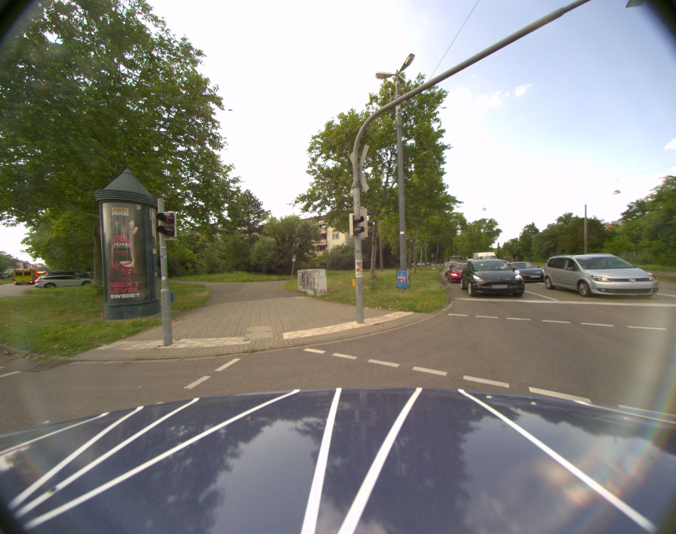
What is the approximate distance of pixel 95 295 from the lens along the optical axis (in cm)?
1536

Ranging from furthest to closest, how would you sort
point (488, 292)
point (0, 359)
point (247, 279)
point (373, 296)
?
point (247, 279)
point (373, 296)
point (488, 292)
point (0, 359)

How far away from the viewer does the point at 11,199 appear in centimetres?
1229

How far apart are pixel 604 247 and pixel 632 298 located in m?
54.8

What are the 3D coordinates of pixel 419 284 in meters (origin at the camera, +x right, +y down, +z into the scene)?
(5.27, 0.97, 15.56)

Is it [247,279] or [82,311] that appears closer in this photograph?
[82,311]

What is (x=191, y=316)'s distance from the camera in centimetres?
955

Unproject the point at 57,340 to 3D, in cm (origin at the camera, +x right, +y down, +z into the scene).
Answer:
(-685, 171, 578)

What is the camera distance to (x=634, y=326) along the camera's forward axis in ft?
18.0

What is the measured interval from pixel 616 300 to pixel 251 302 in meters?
15.0

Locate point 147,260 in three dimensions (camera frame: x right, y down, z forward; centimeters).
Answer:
(-693, -34, 858)

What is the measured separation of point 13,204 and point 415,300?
2448cm

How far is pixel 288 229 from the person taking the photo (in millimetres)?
31316

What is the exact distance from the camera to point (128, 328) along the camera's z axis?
23.0 ft

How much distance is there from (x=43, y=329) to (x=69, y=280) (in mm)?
28966

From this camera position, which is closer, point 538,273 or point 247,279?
point 538,273

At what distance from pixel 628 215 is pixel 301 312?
74406mm

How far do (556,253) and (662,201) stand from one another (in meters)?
35.5

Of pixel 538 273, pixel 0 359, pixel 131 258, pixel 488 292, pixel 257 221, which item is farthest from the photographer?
pixel 257 221

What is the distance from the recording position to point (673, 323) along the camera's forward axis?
561cm

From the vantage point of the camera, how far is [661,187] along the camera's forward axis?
76.9ft

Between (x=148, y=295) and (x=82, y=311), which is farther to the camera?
(x=82, y=311)

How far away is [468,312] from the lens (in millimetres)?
7726
